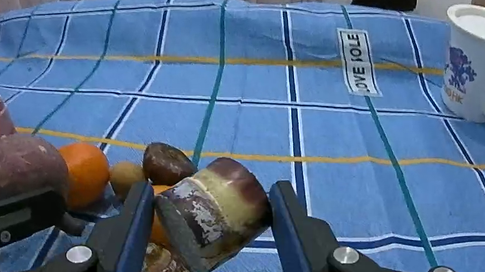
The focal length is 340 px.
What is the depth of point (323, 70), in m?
0.361
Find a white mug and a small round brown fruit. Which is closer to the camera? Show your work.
White mug: at (484, 73), depth ≈ 23.8 cm
Small round brown fruit: at (126, 174), depth ≈ 21.0 cm
Depths: 21.0 < 23.8
Closer to the camera: small round brown fruit
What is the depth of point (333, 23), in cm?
37.6
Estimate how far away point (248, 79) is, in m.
0.355
